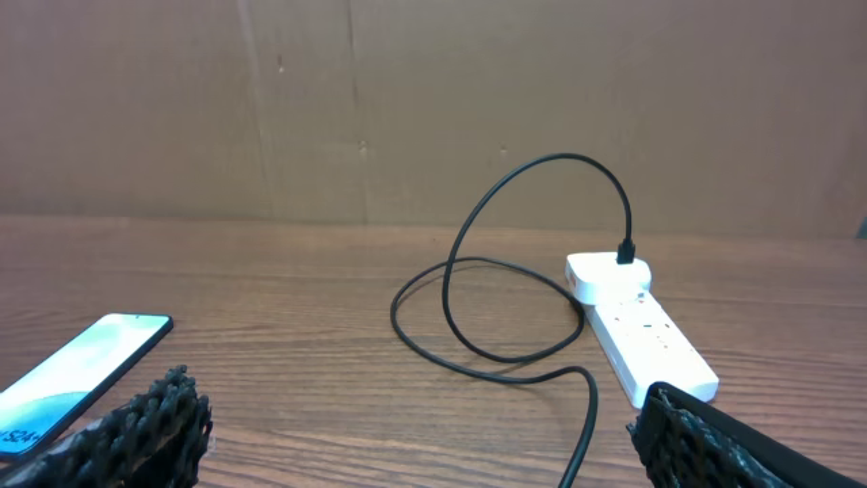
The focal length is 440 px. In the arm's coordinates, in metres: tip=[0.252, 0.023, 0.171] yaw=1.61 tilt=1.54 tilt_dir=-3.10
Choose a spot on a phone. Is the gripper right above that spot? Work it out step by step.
Phone: at (49, 397)
Going straight down, the gripper lands: below the picture
Offset right in the picture ~ -0.299 m
Offset up in the picture ~ 0.175 m
Picture right, in the arm's axes = (cos(yaw), sin(yaw)) = (cos(1.61), sin(1.61)) = (-0.039, 0.999)
Picture up, in the arm's axes = (-sin(yaw), cos(yaw)) = (-0.999, -0.039)
Move = offset right * picture right + offset up * picture up = -0.299 * (-0.039, 0.999) + 0.175 * (-0.999, -0.039) = (-0.163, -0.306) m
Goal = tip + move = (0.252, 0.023) + (-0.163, -0.306) = (0.089, -0.283) m
Distance to move = sqrt((-0.163)**2 + (-0.306)**2) = 0.347 m
Lined up (within 0.02 m)? 0.347 >= 0.02, so no
